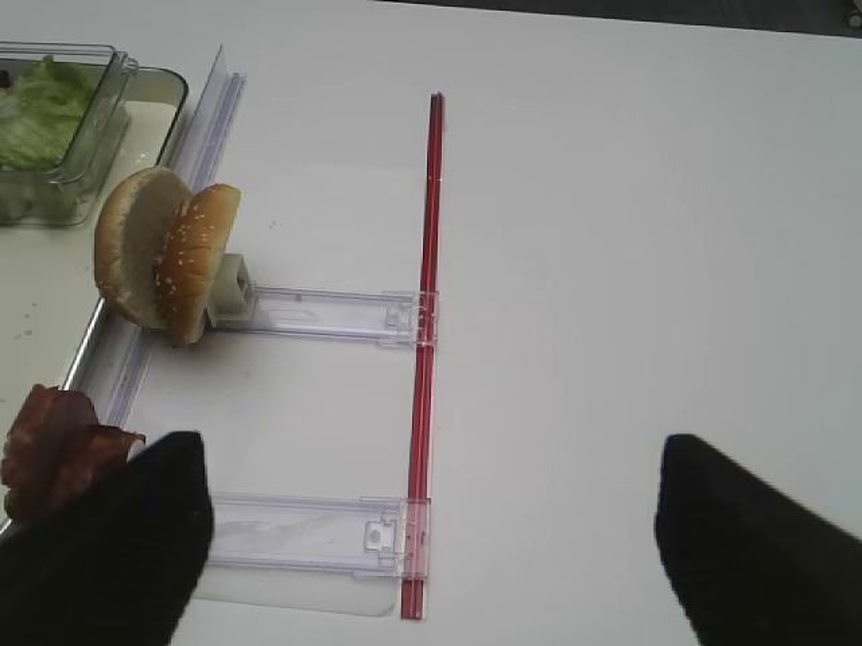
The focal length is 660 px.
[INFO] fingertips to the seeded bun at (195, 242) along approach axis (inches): 8.6
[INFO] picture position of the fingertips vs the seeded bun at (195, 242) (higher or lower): lower
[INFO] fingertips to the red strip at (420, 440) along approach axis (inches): 8.3
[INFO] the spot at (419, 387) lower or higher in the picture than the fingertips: higher
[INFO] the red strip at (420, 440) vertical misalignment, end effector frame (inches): down: 5.1
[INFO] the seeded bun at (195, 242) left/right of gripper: left
